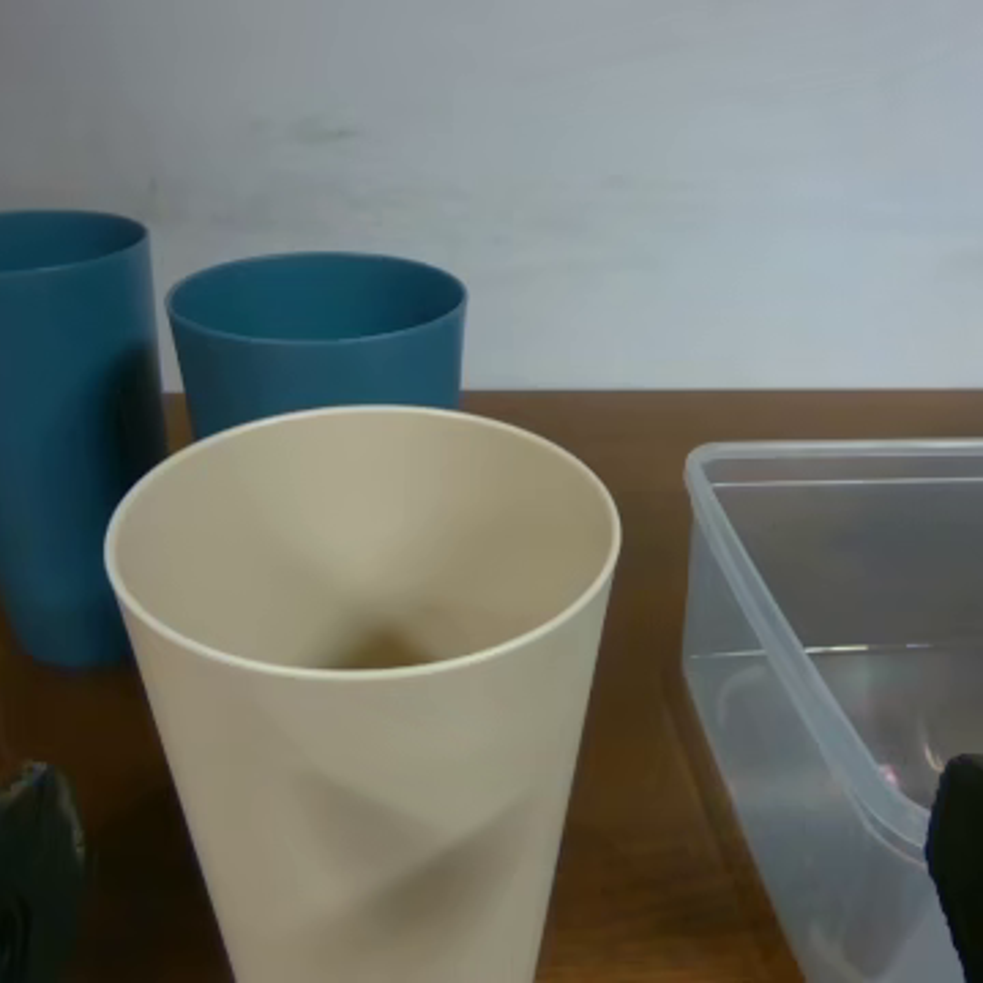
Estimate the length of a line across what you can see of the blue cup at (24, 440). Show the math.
Physical size ≈ 17.9 cm
Endpoints: (4, 215), (45, 661)
Size in pixels = sqrt((45 - 4)^2 + (661 - 215)^2) = 448 px
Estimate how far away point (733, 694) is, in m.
0.317
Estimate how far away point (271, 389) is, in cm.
24.7
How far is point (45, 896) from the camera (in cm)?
8.8
